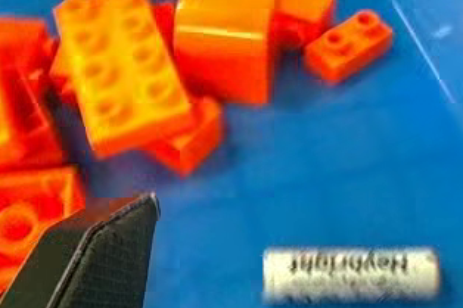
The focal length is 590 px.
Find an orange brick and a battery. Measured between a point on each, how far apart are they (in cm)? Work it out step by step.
Orange brick: at (360, 40), depth ~ 21.0 cm
Battery: at (301, 276), depth ~ 15.4 cm
Difference in the image plane ~ 7.8 cm
Depth difference = 21.0 - 15.4 = 5.6 cm
Distance = sqrt(difference in the image plane**2 + depth difference**2) = sqrt(7.8**2 + 5.6**2) = 9.6 cm
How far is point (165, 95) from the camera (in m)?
0.171
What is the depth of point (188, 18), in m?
0.188
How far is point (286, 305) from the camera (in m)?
0.158
